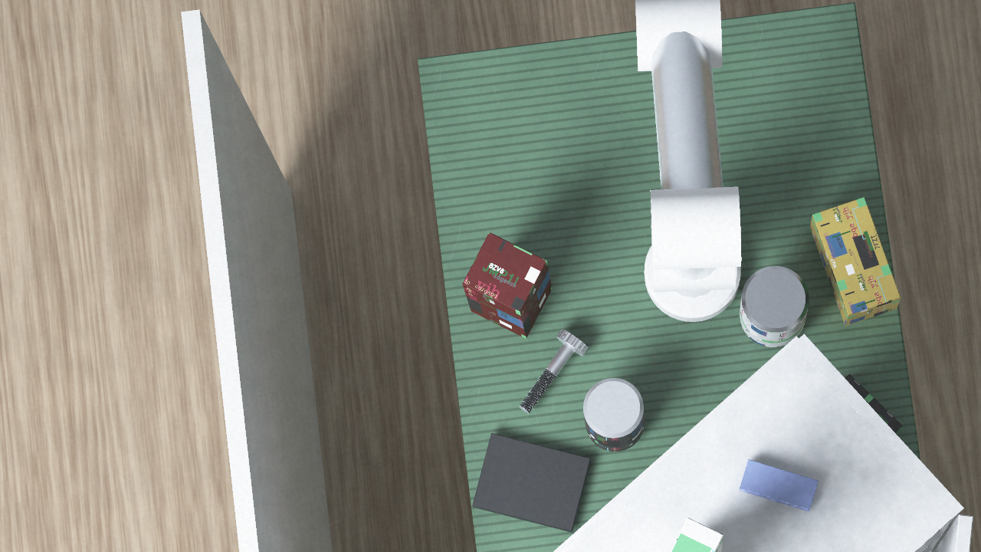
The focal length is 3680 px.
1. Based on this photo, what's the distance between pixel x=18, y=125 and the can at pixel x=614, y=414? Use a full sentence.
Measured point to point, pixel x=18, y=125 and the can at pixel x=614, y=414 are 4.1 ft apart.
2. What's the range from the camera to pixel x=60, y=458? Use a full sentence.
Along the camera's viewing axis, pixel x=60, y=458 is 15.8 ft out.
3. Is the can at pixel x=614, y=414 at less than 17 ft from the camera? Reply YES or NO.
YES
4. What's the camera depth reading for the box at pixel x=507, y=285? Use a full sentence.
The box at pixel x=507, y=285 appears at a camera distance of 13.0 ft.
